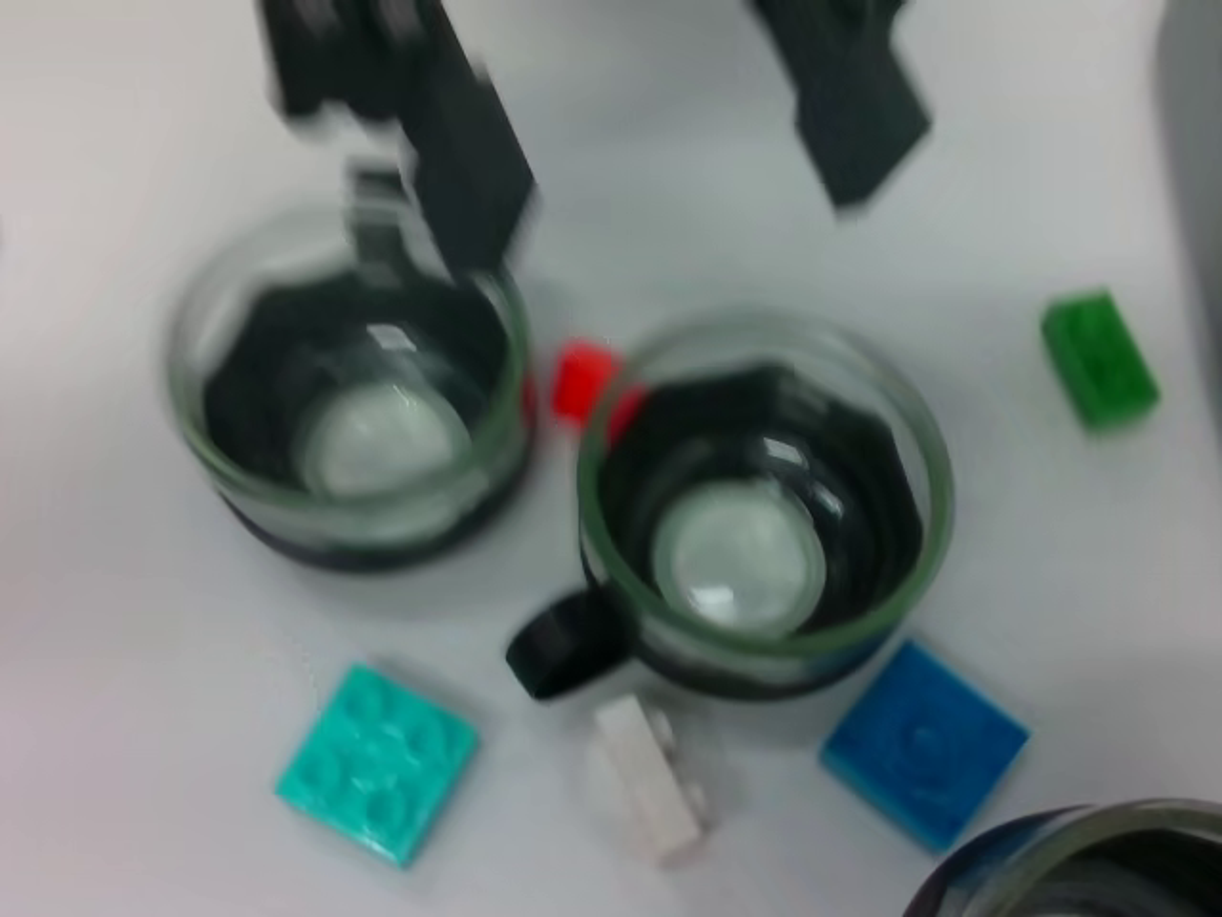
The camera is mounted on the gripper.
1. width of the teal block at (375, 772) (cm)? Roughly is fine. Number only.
3
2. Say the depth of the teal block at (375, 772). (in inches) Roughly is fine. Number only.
9
